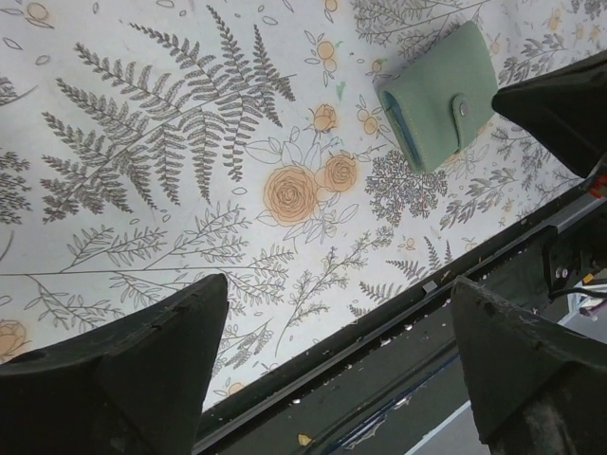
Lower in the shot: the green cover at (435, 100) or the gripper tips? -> The gripper tips
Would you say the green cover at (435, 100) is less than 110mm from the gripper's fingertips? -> No
